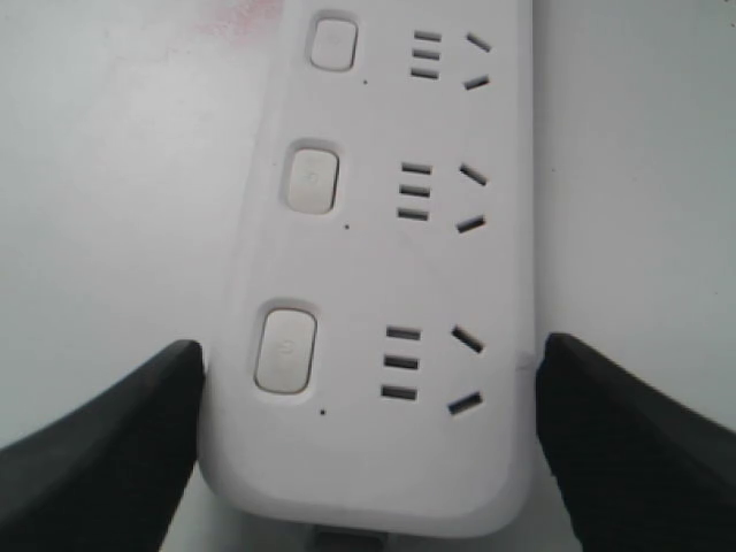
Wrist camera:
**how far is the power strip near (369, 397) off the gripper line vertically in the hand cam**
0.8 cm up

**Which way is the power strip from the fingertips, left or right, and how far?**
0.1 cm left

